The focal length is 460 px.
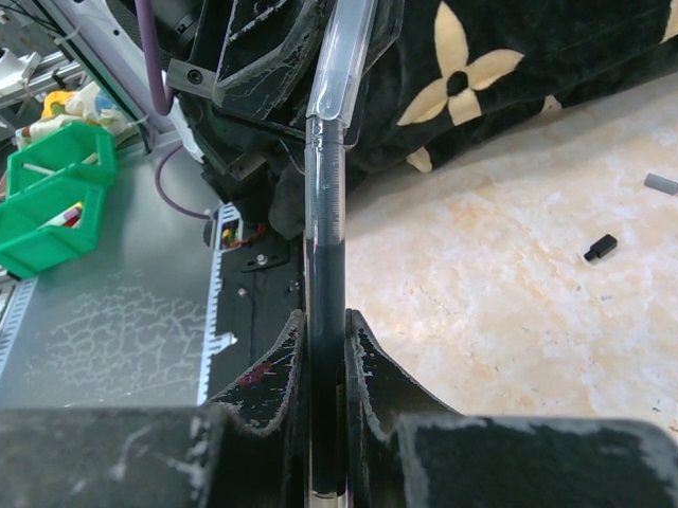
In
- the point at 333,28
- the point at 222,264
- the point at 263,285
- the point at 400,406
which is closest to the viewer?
the point at 400,406

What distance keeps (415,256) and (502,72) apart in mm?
224

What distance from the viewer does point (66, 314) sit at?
68.5 cm

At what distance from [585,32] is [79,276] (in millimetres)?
763

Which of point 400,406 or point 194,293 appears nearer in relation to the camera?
point 400,406

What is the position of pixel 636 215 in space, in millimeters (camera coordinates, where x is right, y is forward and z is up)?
(313, 475, 41)

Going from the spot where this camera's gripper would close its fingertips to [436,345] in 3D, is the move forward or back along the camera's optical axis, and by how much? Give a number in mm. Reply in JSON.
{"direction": "forward", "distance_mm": 322}

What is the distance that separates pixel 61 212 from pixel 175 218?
0.240 meters

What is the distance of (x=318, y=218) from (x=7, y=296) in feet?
2.794

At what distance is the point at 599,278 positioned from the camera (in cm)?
45.1

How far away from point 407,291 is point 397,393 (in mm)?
441

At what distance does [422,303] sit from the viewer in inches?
19.84

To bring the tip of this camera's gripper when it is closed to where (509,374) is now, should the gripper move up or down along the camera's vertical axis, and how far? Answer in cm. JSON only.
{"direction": "down", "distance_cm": 9.3}

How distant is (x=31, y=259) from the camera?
73.5 cm

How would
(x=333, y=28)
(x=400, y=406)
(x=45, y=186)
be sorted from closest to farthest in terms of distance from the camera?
(x=400, y=406) → (x=333, y=28) → (x=45, y=186)

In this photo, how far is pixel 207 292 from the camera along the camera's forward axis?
2.012 feet

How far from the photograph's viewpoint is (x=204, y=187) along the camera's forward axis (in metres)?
0.745

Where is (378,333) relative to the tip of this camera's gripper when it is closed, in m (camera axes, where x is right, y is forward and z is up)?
(0.046, 0.351, -0.066)

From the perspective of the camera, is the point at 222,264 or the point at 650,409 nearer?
the point at 650,409

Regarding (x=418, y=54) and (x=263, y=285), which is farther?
(x=263, y=285)

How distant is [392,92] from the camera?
0.516m

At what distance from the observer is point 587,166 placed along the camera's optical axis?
52.9cm

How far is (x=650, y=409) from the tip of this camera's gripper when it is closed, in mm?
364

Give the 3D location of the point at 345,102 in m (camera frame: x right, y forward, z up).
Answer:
(0.002, 0.112, 0.037)

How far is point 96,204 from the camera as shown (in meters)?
0.770

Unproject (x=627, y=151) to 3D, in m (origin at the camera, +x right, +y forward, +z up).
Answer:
(0.333, 0.521, 0.118)

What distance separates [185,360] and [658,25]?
2.130 feet
